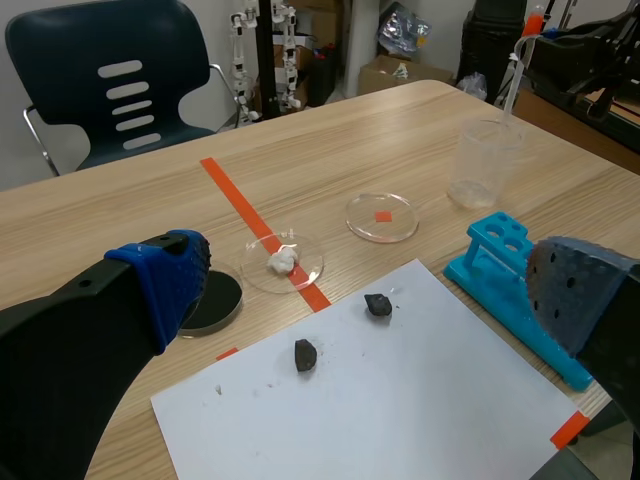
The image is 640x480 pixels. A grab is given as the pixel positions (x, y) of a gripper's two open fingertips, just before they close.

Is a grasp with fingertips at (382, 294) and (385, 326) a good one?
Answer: Yes

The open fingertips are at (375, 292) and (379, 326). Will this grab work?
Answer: Yes

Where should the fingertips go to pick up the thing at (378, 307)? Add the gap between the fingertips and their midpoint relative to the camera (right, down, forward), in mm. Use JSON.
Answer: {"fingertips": [[356, 316], [398, 302]], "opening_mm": 48, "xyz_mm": [55, 63, 396]}

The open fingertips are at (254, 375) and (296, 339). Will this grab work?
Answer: No

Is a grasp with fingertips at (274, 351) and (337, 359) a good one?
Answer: Yes

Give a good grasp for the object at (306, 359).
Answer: [[283, 359], [328, 358]]

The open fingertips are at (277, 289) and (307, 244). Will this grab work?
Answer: No

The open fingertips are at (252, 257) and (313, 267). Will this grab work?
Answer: Yes

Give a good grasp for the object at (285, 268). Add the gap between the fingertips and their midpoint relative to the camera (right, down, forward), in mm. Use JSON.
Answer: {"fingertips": [[264, 255], [304, 268]], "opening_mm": 49, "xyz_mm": [-43, 16, 439]}

